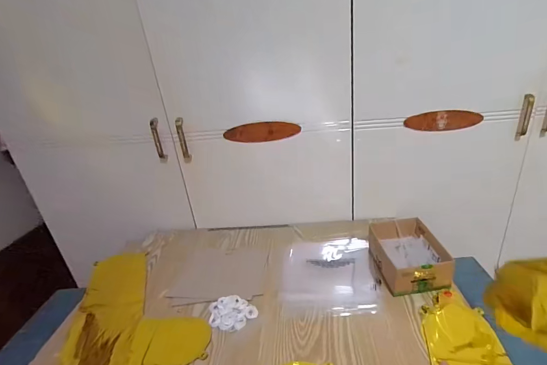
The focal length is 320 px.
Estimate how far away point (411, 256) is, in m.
0.656
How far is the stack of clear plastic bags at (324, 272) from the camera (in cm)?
70.6
